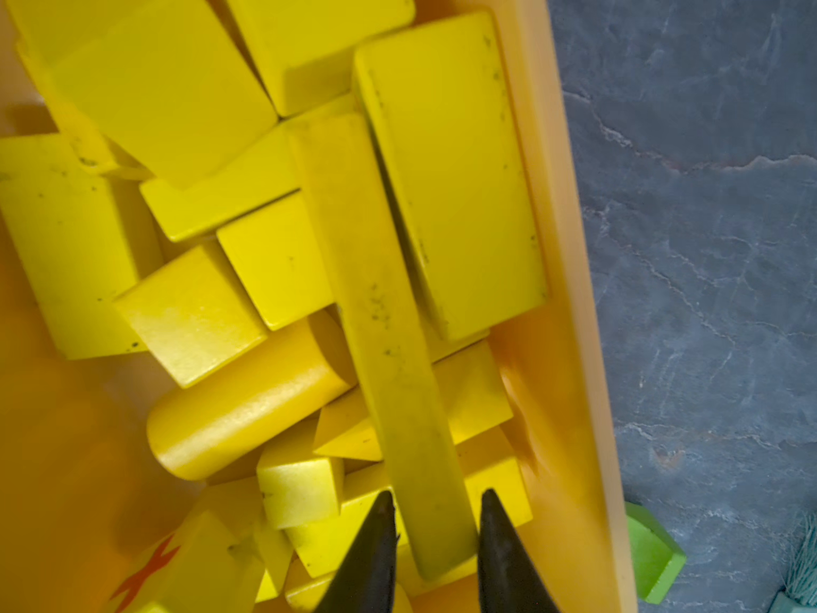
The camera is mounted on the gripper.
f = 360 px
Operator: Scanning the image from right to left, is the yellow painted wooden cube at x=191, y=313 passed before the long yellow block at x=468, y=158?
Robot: No
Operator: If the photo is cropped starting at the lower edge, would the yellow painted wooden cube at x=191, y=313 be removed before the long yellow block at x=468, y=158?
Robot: Yes
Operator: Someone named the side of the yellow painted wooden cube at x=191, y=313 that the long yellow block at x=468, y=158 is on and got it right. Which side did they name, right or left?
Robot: Right
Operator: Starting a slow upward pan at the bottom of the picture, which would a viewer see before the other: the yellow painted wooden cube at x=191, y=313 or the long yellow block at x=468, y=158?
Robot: The yellow painted wooden cube
